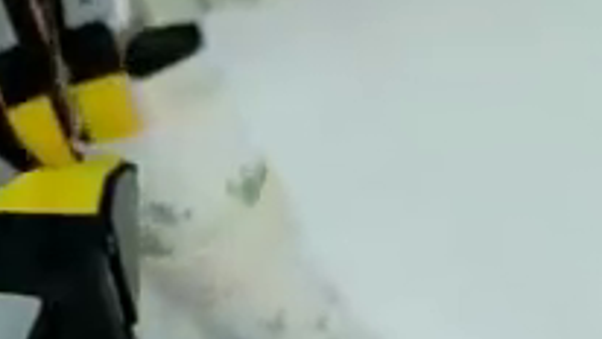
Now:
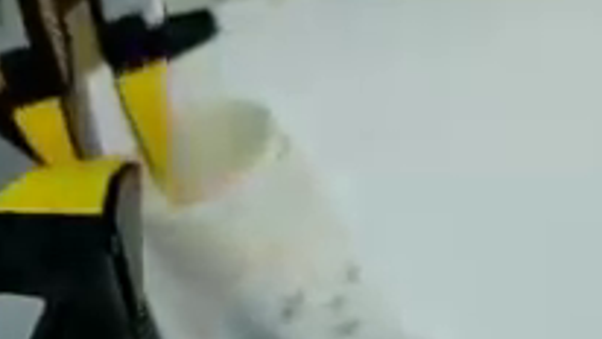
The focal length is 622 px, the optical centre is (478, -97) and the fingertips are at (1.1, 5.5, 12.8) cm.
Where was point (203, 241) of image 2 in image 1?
[185, 260]
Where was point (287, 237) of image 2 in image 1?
[269, 257]
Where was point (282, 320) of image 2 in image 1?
out of view
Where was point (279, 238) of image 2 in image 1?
[261, 258]
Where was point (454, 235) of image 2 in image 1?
[436, 257]
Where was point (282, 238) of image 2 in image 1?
[264, 258]
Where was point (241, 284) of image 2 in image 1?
[222, 304]
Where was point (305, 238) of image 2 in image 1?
[287, 258]
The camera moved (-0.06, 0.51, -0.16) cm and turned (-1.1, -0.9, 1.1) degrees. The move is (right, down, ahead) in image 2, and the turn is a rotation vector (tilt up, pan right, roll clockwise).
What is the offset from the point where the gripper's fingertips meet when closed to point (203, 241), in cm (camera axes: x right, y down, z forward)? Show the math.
Match in image 1: (185, 260)
Lens distortion: too large to triangulate
Depth by eye ~ 18.1 cm
Right of the camera ~ -9.8 cm
Down from the camera ~ 12.0 cm
From the fingertips = (right, down, depth) - fingertips = (-9.8, 12.0, 18.1) - (1.1, 5.5, 12.8) = (-10.9, 6.5, 5.3) cm
Would the fingertips close on that exact spot? no
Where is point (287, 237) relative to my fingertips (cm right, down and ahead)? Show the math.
Match in image 1: (269, 257)
Lens distortion: too large to triangulate
Depth by eye ~ 19.8 cm
Right of the camera ~ -7.1 cm
Down from the camera ~ 12.4 cm
From the fingertips = (right, down, depth) - fingertips = (-7.1, 12.4, 19.8) - (1.1, 5.5, 12.8) = (-8.2, 6.9, 7.0) cm
Would the fingertips close on that exact spot? no
